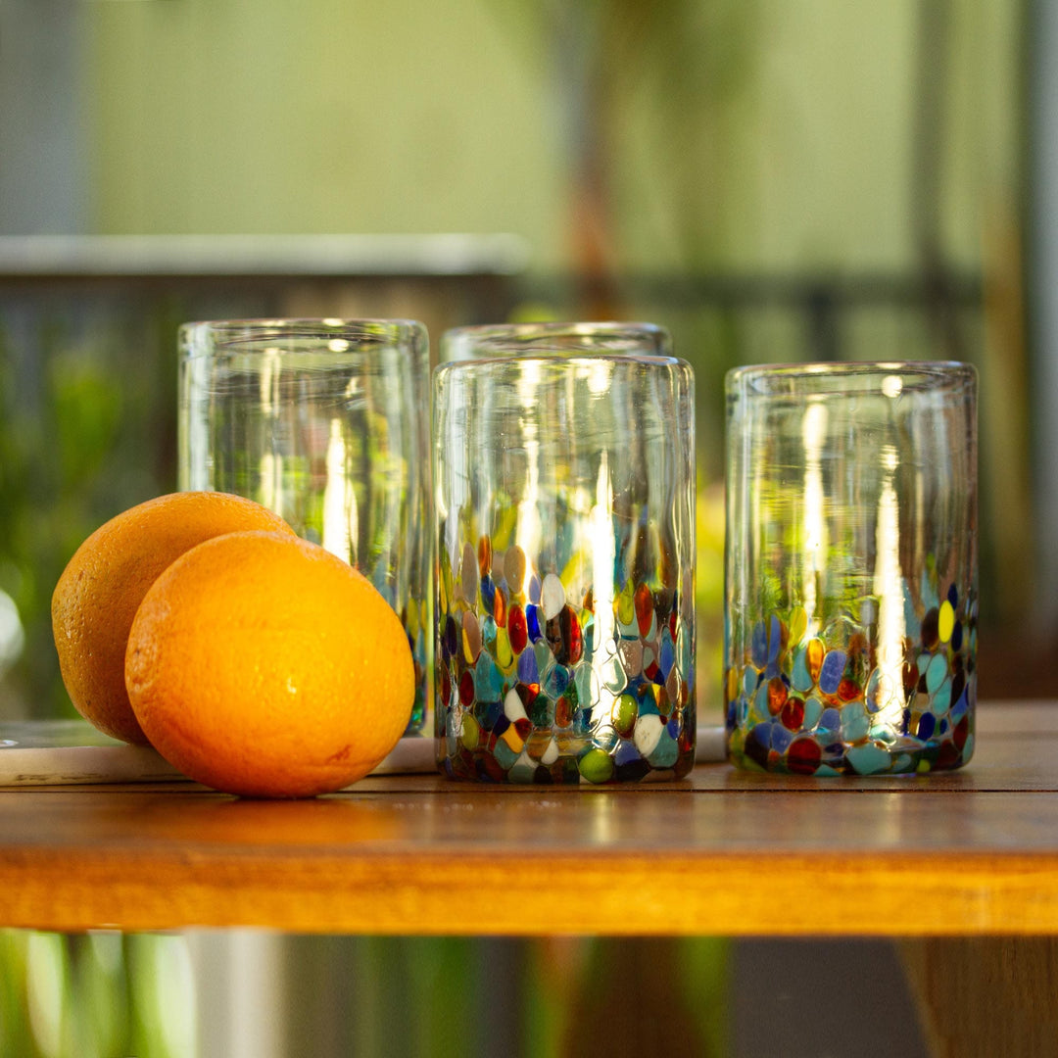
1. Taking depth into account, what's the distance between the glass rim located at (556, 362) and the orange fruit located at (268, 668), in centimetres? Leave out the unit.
13.2
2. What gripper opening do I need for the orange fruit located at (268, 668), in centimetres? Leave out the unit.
8.3
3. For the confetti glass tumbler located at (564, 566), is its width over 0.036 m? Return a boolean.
True
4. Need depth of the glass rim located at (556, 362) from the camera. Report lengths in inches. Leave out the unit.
27.5
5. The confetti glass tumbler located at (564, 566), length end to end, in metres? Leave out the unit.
0.137
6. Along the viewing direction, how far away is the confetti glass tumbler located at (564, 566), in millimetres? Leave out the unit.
697
